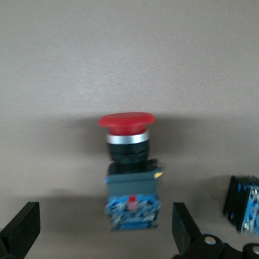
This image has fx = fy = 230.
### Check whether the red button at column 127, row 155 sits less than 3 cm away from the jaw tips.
No.

